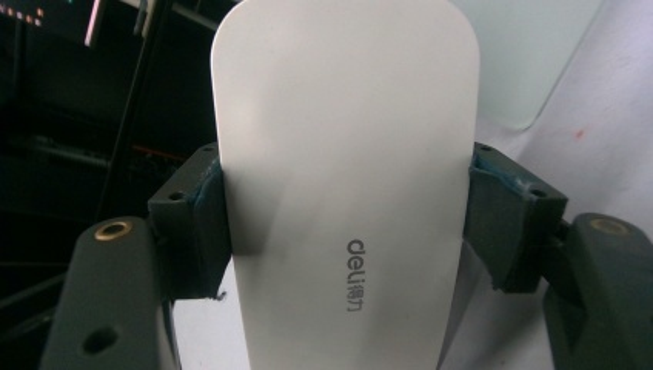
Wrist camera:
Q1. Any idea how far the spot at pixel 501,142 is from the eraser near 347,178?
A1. approximately 2.7 inches

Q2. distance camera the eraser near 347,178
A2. approximately 3.5 inches

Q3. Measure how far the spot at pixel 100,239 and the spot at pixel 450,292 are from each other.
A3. approximately 3.7 inches

